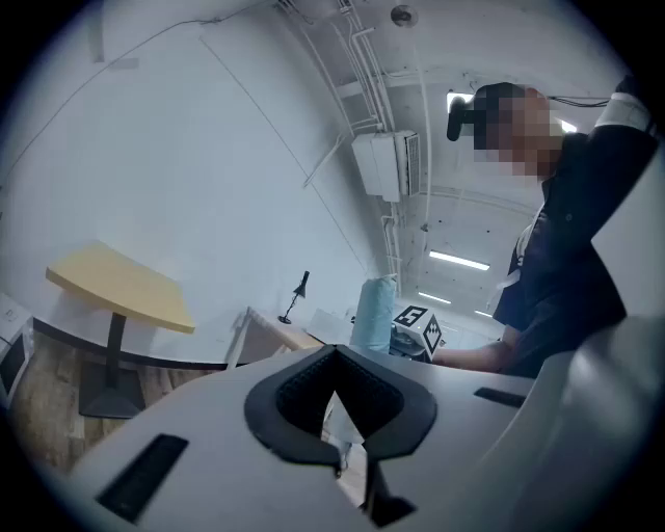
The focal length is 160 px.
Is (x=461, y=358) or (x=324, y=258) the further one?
(x=324, y=258)

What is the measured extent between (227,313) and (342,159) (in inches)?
91.16

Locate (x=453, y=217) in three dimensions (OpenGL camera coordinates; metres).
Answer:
(2.322, 0.930, -2.529)

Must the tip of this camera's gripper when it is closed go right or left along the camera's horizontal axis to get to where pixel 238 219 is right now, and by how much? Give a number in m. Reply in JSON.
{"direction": "left", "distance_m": 0.775}

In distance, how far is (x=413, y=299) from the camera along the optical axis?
6230mm

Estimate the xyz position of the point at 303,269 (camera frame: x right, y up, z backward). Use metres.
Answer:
(-0.366, -0.049, -1.928)

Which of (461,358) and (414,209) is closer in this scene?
(461,358)

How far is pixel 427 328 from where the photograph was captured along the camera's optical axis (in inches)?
9.24

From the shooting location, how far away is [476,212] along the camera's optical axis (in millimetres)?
2138

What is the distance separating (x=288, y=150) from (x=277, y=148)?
121mm

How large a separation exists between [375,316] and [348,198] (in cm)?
239.5

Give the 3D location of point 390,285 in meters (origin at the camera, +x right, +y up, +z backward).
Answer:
(0.098, -0.034, -0.260)

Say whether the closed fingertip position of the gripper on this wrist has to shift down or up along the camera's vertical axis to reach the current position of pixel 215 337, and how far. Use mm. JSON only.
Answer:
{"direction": "down", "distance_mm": 589}

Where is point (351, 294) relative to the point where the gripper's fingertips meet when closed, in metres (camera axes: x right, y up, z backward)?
(0.387, -0.570, -3.210)

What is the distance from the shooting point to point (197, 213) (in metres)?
0.87

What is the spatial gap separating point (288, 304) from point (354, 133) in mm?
2435

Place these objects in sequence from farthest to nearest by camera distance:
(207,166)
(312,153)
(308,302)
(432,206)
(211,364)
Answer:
(432,206) → (308,302) → (312,153) → (211,364) → (207,166)

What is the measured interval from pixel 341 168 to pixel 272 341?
2.43 m

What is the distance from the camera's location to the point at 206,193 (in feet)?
2.87

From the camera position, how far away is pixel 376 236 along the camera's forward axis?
370.9 centimetres

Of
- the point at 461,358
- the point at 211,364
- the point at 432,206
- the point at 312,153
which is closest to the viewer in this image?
the point at 461,358

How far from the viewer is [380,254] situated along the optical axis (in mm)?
4165

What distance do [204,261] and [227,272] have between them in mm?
213

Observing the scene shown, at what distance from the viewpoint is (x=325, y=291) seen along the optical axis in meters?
2.46

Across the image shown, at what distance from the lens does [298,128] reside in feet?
4.14

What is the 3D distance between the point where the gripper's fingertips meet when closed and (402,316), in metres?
0.22
